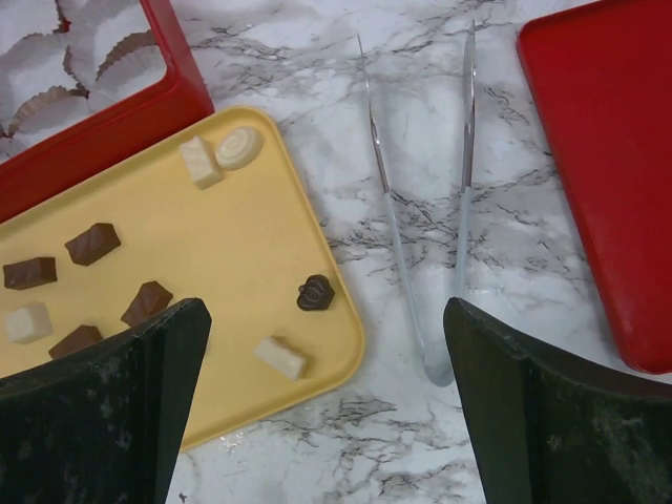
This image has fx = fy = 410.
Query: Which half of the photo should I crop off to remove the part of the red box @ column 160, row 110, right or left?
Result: left
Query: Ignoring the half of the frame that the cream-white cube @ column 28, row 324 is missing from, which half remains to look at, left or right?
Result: left
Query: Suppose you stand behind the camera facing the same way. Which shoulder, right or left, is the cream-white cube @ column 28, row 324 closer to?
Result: left
